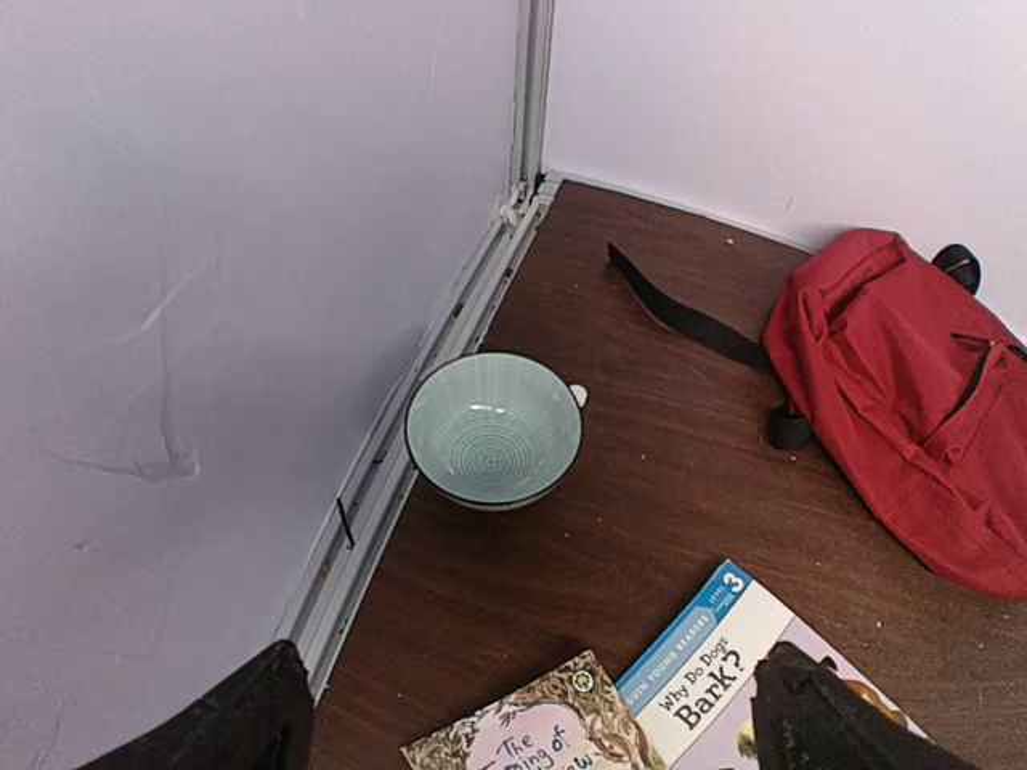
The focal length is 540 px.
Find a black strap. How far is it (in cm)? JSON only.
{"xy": [690, 321], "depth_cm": 46.8}
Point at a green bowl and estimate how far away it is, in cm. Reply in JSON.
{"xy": [493, 421], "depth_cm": 37.5}
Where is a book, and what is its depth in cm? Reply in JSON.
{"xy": [568, 721], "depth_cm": 27.7}
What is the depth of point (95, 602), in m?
0.17
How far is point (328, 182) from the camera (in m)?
0.28
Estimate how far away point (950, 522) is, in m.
0.33
